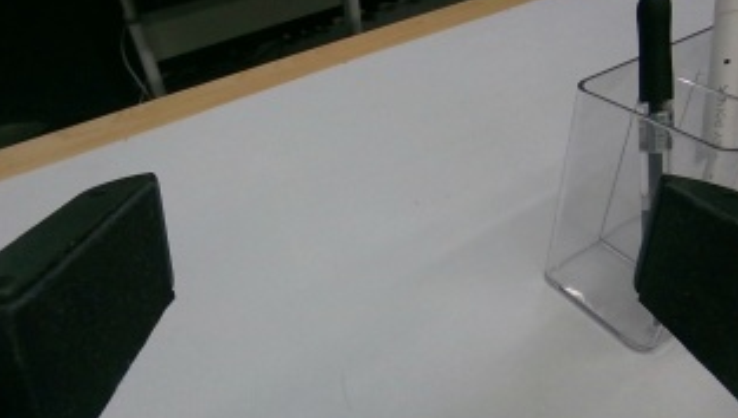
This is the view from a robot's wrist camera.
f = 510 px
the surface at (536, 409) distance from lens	20.1 centimetres
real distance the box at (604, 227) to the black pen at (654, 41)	7.3 centimetres
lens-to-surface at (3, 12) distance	160.3 centimetres
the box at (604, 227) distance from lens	20.3 centimetres
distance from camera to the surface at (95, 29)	170.1 centimetres
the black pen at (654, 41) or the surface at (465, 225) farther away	The surface at (465, 225)
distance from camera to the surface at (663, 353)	21.5 centimetres
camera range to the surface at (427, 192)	31.5 centimetres
